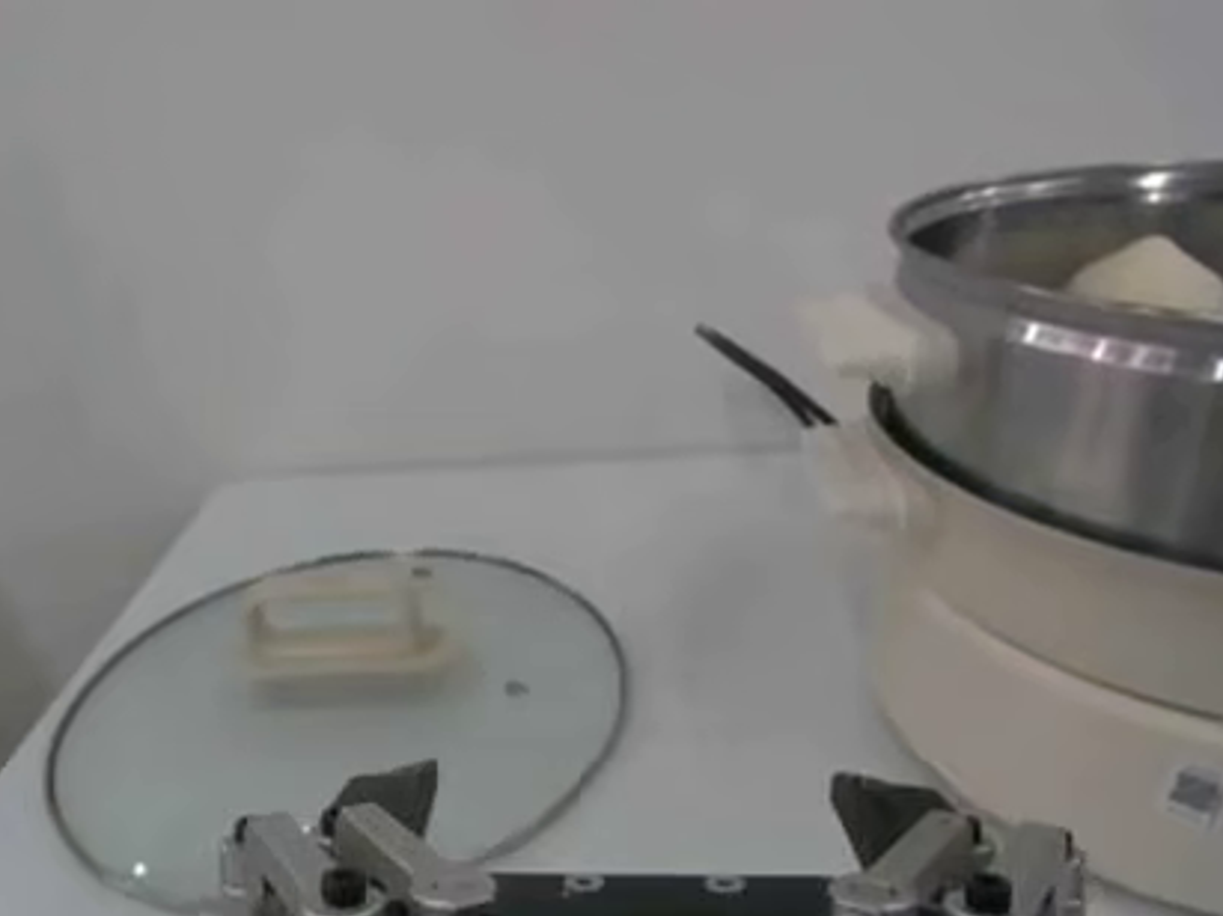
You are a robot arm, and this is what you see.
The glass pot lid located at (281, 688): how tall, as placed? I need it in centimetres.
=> 5.0
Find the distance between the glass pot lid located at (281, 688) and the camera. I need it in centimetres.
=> 49.5
